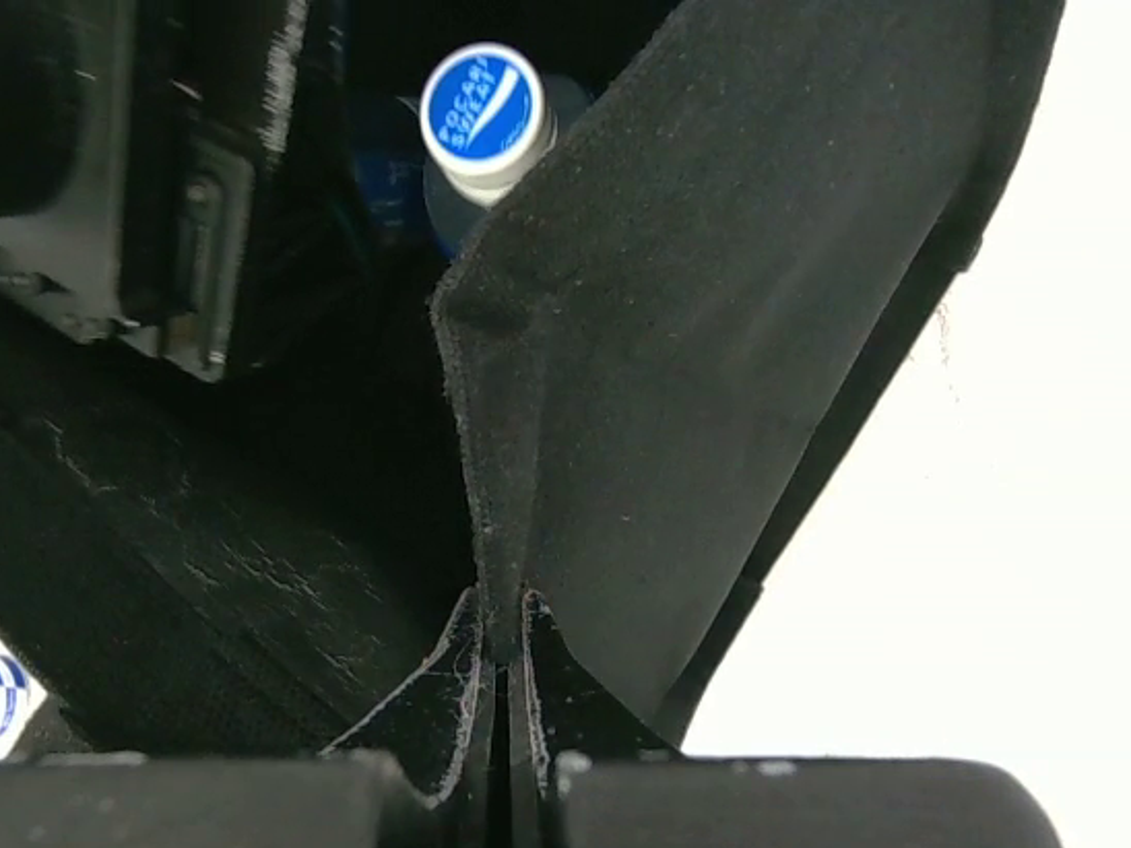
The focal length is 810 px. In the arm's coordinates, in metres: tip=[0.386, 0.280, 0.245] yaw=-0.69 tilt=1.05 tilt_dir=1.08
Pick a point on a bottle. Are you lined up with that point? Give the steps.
Bottle: pixel (494, 114)
Going straight down, the gripper lands at: (679, 616)
Gap right in the picture ≈ -0.019 m
Gap up in the picture ≈ 0.132 m
Picture right, in the arm's axes = (cos(yaw), sin(yaw)) = (cos(-0.69), sin(-0.69)) = (0.771, -0.637)
Picture up, in the arm's axes = (-sin(yaw), cos(yaw)) = (0.637, 0.771)
Move = gap right · picture right + gap up · picture up = -0.019 · (0.771, -0.637) + 0.132 · (0.637, 0.771) = (0.069, 0.114) m
New position = tip + move = (0.386, 0.280) + (0.069, 0.114) = (0.455, 0.394) m
Length of the move = √(0.069² + 0.114²) = 0.133 m
Lined up (within 0.02 m)? 0.133 ≥ 0.02, so no
